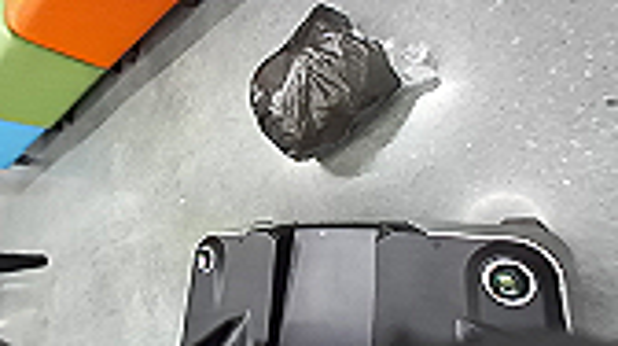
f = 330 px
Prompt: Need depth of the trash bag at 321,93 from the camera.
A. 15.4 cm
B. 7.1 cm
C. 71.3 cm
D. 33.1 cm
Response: C.

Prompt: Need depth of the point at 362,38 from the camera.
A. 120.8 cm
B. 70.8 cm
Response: B.

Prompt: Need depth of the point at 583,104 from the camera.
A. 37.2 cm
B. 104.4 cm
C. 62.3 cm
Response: C.

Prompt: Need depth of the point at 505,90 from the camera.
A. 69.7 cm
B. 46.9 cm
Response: A.

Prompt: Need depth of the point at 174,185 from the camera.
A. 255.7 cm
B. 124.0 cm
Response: B.

